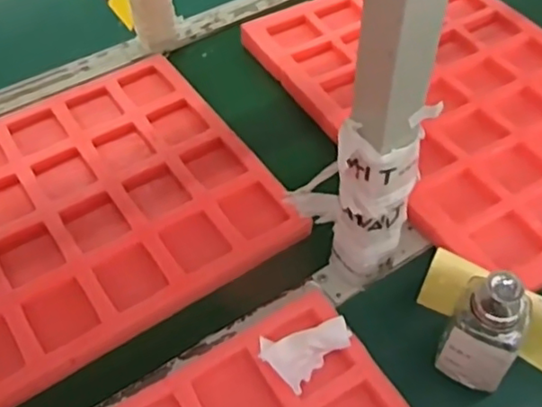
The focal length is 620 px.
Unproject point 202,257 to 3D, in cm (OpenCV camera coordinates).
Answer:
(-6.5, 5.1, 59.4)

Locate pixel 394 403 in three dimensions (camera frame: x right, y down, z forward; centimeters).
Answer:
(9.8, 15.8, 48.8)

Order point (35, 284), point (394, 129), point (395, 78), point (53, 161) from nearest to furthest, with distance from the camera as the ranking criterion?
point (395, 78) → point (394, 129) → point (35, 284) → point (53, 161)

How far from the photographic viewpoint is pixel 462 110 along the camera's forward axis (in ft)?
2.303

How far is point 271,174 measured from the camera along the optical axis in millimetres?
653

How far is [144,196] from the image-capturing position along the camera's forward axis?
0.643 meters

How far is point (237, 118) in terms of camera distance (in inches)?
28.06

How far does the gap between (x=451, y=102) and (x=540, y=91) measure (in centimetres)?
11.0

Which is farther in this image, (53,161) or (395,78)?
(53,161)

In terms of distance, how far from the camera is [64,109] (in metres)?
0.728

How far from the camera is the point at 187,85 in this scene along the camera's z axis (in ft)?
2.460

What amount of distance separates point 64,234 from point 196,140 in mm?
174

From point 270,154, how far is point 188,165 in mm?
89

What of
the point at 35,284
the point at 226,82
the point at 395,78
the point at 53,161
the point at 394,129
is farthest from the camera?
the point at 226,82

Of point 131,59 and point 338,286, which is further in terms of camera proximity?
point 131,59

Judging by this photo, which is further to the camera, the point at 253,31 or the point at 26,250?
the point at 253,31

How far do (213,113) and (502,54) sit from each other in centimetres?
37.1

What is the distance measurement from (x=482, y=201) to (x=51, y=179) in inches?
17.63

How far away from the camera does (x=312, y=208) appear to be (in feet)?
1.880

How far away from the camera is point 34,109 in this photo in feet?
2.401

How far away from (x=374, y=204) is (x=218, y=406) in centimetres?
20.3

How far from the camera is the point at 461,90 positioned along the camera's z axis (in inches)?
28.77

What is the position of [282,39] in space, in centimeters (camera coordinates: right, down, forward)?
(1.5, -21.2, 79.9)
